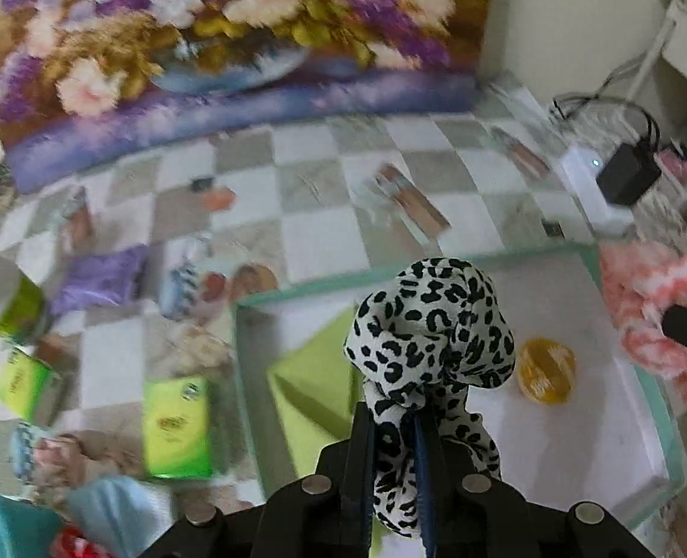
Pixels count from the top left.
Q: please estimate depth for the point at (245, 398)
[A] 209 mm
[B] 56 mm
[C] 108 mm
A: [A]
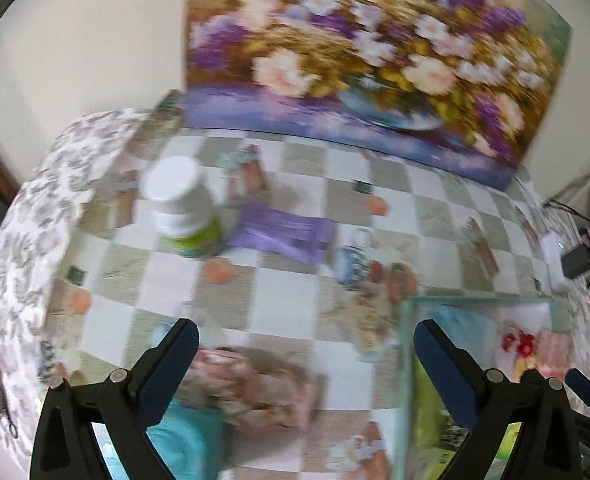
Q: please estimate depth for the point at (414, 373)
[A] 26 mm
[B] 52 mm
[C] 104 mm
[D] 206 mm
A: [D]
